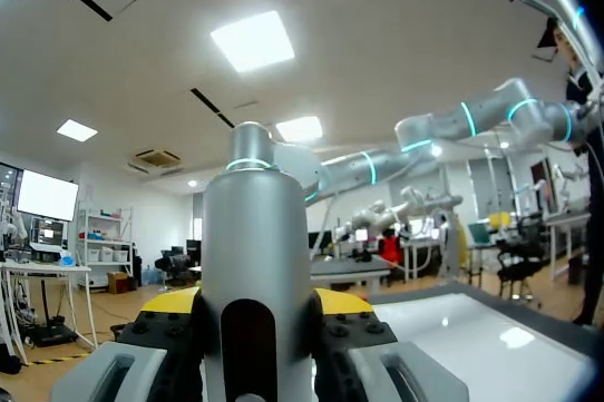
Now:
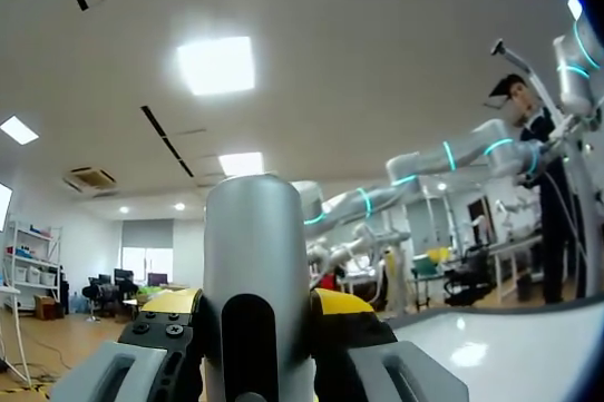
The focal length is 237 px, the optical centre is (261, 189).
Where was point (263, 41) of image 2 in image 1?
[291, 13]
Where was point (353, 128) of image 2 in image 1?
[404, 86]
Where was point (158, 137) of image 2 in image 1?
[213, 114]
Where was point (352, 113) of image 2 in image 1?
[400, 70]
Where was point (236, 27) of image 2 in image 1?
[261, 3]
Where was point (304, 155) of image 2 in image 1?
[360, 116]
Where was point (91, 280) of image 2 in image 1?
[164, 252]
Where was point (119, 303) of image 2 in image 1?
[190, 271]
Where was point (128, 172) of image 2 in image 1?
[191, 148]
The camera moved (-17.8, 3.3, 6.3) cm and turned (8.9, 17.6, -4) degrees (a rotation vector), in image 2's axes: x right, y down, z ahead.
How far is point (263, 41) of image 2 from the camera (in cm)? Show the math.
Match in image 1: (291, 13)
Lens distortion: too large to triangulate
Estimated depth ≈ 166.7 cm
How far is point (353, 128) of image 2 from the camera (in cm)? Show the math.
Match in image 1: (404, 86)
Lens distortion: too large to triangulate
Estimated depth ≈ 284.2 cm
